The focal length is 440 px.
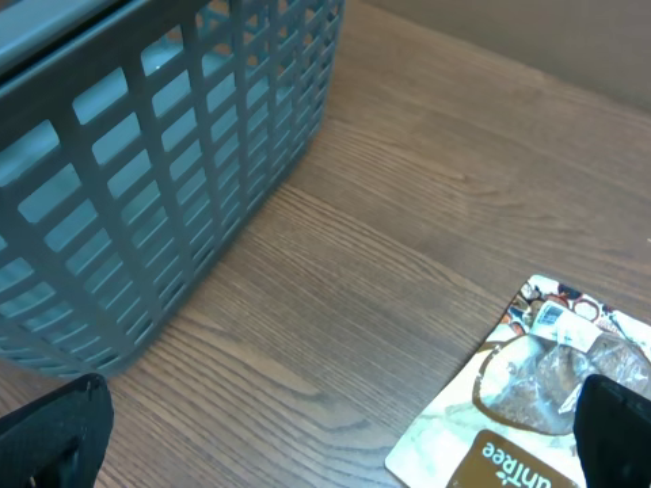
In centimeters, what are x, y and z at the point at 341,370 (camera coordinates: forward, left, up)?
(35.6, -1.3, -10.3)

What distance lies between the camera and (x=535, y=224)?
451mm

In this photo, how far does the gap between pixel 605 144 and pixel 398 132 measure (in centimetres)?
25.9

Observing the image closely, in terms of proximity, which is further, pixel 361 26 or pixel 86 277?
pixel 361 26

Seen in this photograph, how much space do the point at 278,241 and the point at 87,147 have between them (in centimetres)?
24.8

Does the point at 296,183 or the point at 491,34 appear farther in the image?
the point at 491,34

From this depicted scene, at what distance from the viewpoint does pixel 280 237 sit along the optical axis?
1.395 ft

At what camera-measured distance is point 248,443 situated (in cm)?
32.3

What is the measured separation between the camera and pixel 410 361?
1.191 feet

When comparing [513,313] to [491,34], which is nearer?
[513,313]

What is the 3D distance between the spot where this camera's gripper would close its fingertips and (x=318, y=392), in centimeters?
26.4

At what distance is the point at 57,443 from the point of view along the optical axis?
78mm

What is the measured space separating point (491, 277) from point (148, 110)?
329 mm

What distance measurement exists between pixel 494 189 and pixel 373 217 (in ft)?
0.471

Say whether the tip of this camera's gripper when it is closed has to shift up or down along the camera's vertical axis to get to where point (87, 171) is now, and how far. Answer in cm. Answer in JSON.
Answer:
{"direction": "up", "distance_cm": 6.6}

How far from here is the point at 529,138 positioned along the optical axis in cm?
52.5

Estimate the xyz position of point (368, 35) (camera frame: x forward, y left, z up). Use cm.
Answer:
(63.0, -6.2, 29.9)

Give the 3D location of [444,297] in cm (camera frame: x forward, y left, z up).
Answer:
(39.8, -10.8, -4.9)

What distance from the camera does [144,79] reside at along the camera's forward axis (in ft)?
0.635

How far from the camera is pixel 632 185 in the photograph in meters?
0.491

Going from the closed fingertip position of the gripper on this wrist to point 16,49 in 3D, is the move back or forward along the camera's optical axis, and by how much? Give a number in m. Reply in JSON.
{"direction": "forward", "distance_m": 0.041}

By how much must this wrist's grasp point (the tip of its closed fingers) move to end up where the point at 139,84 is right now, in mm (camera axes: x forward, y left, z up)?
(97, 82, 103)

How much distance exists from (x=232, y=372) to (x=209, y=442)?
54 mm

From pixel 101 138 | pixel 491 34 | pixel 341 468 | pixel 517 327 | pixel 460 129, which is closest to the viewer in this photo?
pixel 101 138

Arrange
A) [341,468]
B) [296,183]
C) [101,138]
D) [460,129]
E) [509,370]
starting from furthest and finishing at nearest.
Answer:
[460,129] → [296,183] → [509,370] → [341,468] → [101,138]

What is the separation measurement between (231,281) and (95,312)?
0.501ft

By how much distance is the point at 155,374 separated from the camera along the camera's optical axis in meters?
0.348
